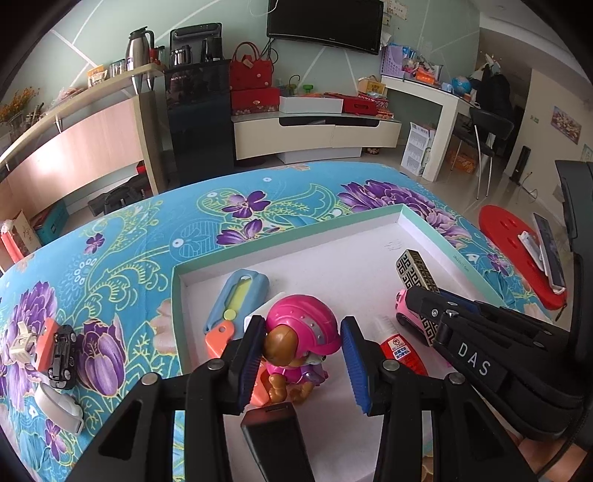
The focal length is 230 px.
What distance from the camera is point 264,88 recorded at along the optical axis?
107.9cm

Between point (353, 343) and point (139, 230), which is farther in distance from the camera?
point (139, 230)

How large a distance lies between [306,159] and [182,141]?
2.690 feet

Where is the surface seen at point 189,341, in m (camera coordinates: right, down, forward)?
(-0.094, 0.068, 0.168)

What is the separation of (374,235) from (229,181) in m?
0.240

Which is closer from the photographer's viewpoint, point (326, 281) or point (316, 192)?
point (326, 281)

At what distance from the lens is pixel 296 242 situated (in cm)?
24.3

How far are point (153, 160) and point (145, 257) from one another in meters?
0.824

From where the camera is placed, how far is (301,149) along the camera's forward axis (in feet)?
4.290

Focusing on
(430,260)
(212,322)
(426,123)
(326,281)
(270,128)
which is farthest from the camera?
(426,123)

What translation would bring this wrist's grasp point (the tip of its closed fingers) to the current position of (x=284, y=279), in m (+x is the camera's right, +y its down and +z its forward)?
(-0.016, -0.017, 0.093)

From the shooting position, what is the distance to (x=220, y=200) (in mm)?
309

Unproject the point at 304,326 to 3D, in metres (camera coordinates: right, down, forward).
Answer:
(0.002, 0.030, 0.103)

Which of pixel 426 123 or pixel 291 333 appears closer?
pixel 291 333

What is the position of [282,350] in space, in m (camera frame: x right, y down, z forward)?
(-0.008, 0.041, 0.099)

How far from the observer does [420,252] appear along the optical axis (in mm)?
260

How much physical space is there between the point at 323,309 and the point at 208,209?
9.79 inches

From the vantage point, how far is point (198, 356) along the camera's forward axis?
0.164 meters

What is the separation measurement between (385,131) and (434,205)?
1507 millimetres

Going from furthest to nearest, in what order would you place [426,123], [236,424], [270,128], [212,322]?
[426,123] → [270,128] → [212,322] → [236,424]

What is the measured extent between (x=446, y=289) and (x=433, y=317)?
125 millimetres

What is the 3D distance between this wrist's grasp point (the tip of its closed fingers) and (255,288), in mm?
76

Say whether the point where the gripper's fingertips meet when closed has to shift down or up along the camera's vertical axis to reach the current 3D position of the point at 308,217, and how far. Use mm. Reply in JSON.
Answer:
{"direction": "up", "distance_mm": 92}

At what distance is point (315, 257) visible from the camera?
0.246 m

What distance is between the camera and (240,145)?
1118 millimetres

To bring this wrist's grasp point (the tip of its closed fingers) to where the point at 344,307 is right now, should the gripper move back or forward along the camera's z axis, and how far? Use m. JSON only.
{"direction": "forward", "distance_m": 0.073}

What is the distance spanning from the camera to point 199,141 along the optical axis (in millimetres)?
969
